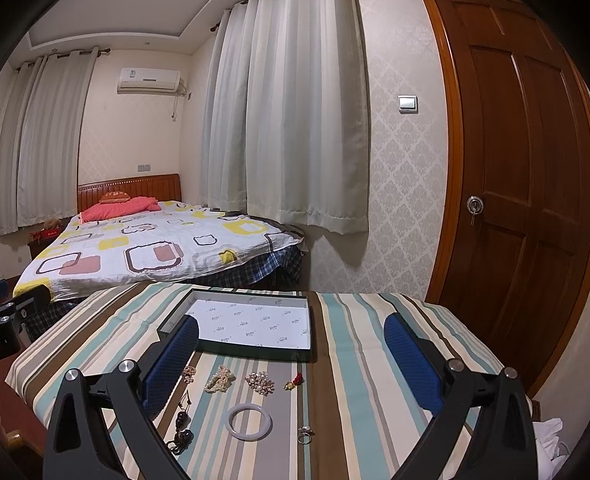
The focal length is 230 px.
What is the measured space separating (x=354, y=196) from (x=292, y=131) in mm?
481

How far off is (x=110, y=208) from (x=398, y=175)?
242.8cm

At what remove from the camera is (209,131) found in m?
1.731

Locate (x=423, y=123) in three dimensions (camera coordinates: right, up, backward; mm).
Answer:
(525, 484, -744)

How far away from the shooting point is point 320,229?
121.1 centimetres

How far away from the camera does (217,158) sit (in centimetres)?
162.3

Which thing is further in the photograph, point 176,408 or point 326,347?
point 326,347

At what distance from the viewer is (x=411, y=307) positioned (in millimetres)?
611

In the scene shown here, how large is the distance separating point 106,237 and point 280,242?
1.036 meters

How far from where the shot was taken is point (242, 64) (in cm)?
126.1

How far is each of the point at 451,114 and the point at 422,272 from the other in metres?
0.675

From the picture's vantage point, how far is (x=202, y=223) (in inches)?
54.25

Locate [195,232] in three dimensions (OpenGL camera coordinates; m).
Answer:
(-0.526, 0.042, -1.132)

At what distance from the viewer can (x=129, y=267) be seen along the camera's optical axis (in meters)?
0.725

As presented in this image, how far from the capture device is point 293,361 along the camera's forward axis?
40.4 cm

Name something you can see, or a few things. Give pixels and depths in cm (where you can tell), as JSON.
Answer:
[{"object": "sparkly brooch", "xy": [260, 383], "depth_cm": 33.3}, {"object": "table", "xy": [371, 353], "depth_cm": 42.6}, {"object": "wooden door", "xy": [521, 207]}, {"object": "white bangle", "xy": [249, 422]}, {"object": "red charm", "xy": [295, 382], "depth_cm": 34.5}, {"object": "ring", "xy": [306, 435]}]

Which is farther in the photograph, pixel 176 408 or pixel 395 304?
pixel 395 304
